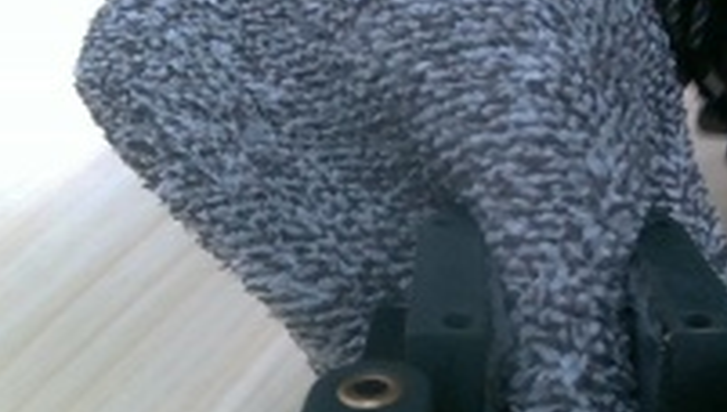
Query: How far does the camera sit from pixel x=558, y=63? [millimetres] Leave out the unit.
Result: 90
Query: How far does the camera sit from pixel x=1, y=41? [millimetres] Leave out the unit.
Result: 296
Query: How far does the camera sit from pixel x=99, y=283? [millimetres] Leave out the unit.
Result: 232
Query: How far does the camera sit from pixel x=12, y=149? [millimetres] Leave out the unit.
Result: 264
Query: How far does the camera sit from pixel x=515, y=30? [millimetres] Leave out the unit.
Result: 91
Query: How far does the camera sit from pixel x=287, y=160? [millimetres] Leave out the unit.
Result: 100
